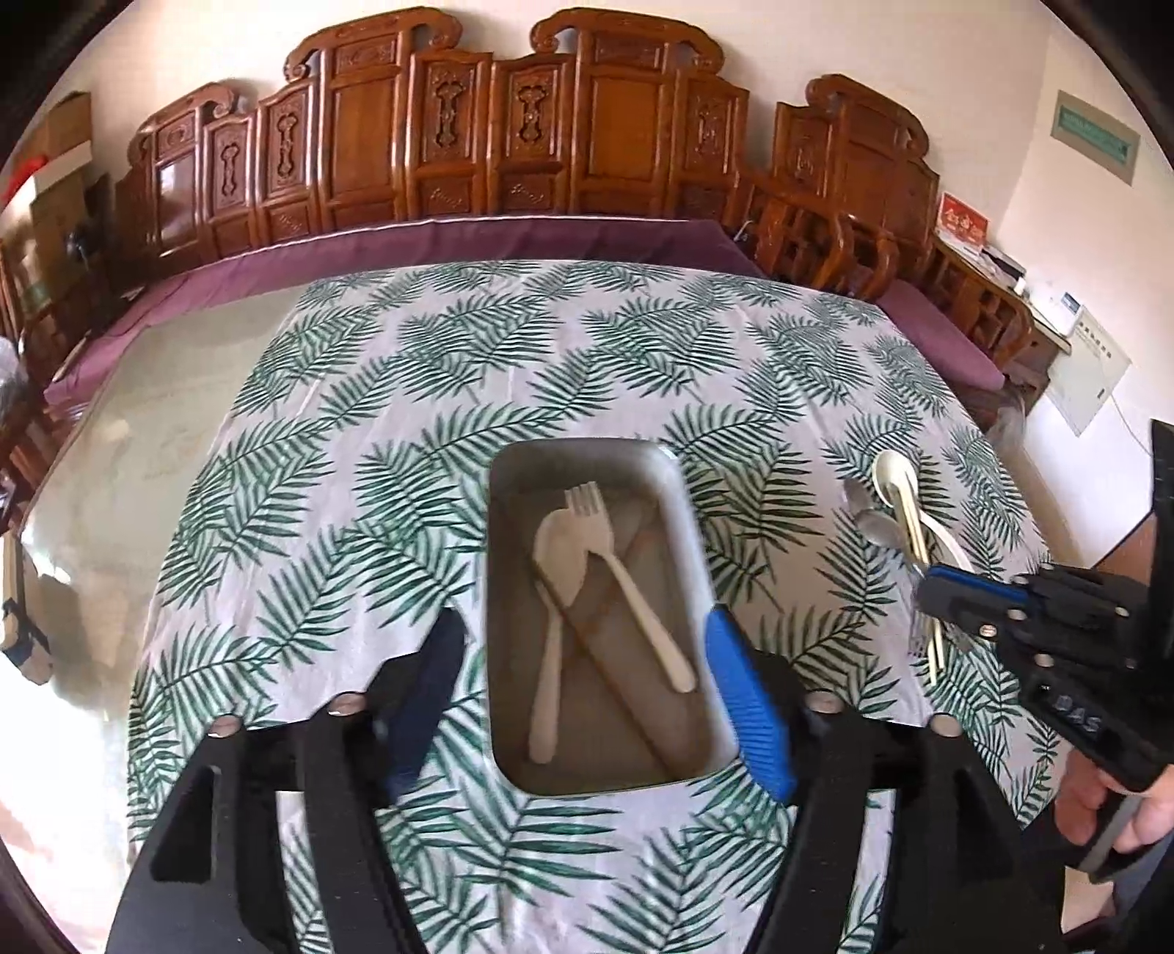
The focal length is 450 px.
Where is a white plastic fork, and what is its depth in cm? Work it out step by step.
Pixel: (585, 501)
Opposite edges: (574, 487), (682, 693)
Size in pixels = √((682 − 574)² + (693 − 487)²) = 233 px
True size ≈ 14.8 cm
Distance from the camera = focal length × true size / size in pixels = 450 × 14.8 / 233 = 28.6 cm
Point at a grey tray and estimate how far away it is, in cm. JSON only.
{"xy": [625, 730], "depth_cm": 23.2}
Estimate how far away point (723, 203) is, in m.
1.045
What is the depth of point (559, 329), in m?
0.465
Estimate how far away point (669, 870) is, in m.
0.183
